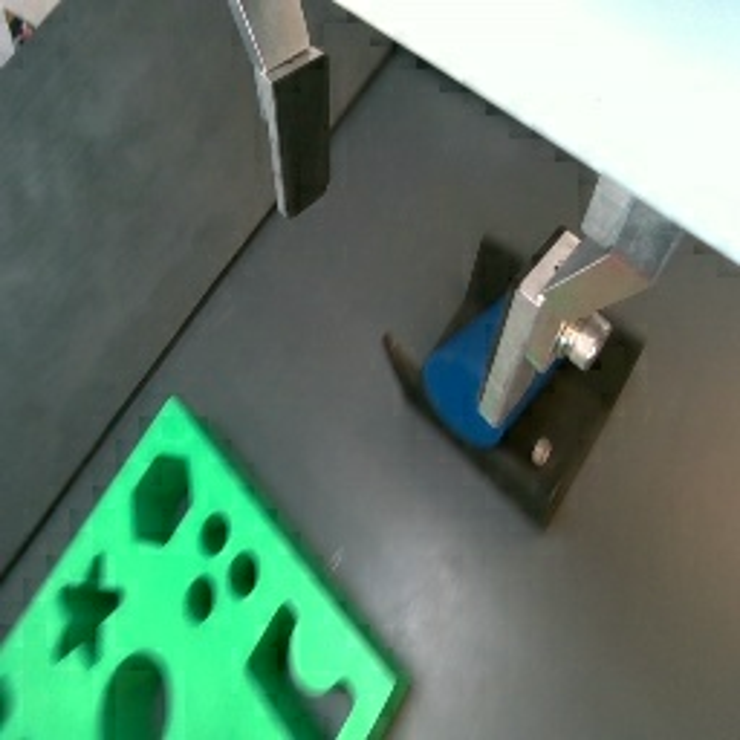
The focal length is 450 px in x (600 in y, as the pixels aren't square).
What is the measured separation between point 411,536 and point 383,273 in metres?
0.171

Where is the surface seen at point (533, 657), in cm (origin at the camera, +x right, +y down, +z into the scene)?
(10.4, 13.0, 27.3)

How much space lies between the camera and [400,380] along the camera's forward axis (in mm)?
314

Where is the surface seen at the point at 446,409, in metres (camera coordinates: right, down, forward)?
(0.050, 0.016, 0.264)

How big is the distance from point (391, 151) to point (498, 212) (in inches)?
4.68

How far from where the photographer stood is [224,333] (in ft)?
1.388

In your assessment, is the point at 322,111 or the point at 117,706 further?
the point at 117,706

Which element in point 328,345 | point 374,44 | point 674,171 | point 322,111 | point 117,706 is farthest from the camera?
point 374,44

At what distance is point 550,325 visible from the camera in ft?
0.343

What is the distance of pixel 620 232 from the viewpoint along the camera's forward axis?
9.1 cm

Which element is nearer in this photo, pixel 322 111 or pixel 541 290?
pixel 541 290

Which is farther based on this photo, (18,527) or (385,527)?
(18,527)

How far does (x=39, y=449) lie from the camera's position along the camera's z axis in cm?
40.1

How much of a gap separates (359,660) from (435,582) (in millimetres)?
72

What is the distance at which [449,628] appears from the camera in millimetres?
291

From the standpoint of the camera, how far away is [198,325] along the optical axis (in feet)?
1.430

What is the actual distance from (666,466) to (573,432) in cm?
5.6

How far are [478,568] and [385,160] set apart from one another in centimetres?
29.1

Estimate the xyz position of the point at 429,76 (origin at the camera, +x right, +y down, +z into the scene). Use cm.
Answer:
(6.9, -22.5, 45.5)

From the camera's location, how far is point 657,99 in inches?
2.40

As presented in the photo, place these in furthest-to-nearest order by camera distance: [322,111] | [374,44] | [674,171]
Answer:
[374,44] > [322,111] > [674,171]

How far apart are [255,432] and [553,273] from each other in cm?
31.1

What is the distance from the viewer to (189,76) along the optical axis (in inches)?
16.13
